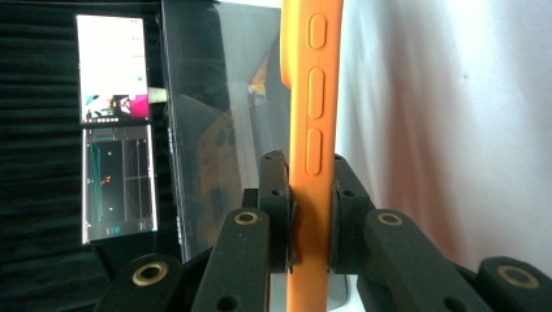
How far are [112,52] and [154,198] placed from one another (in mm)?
815

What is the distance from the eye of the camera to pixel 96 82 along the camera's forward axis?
57.82 inches

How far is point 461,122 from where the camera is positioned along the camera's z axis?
109 mm

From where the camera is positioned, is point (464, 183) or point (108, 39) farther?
point (108, 39)

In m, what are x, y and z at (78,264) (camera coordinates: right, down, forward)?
(-1.200, 0.660, 1.704)

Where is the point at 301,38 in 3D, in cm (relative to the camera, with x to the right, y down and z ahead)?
(0.7, -3.1, 7.4)

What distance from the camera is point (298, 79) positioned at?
7.7cm

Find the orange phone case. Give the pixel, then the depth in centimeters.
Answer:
(315, 98), 7.7 centimeters

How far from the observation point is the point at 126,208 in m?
1.411

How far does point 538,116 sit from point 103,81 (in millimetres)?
1748

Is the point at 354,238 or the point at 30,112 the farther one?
the point at 30,112

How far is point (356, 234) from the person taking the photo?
7.9cm

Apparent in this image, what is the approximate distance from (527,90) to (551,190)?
1.25 inches

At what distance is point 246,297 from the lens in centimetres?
4.7

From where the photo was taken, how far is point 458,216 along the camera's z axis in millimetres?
114

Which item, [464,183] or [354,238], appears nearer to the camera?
[354,238]

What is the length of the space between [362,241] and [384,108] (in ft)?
0.300

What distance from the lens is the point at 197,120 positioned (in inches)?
13.64
